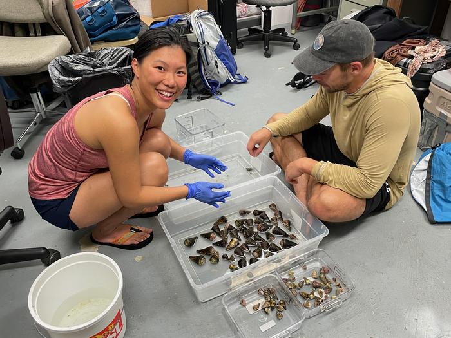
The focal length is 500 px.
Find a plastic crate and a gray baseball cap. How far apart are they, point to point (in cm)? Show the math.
Plastic crate: pixel (228, 157), depth ≈ 222.2 cm
Gray baseball cap: pixel (335, 47), depth ≈ 154.4 cm
Gap across the image ≈ 46.2 cm
Depth gap = 222.2 - 154.4 = 67.8 cm
Straight-line distance = √(gap across the image² + depth gap²) = √(46.2² + 67.8²) = 82.0 cm
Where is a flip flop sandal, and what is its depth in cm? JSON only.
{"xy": [125, 239], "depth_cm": 176.7}
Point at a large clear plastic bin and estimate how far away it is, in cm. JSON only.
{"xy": [239, 199], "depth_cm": 192.2}
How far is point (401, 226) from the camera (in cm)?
183.2
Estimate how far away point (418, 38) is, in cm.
242.1
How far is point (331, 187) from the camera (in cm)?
171.4
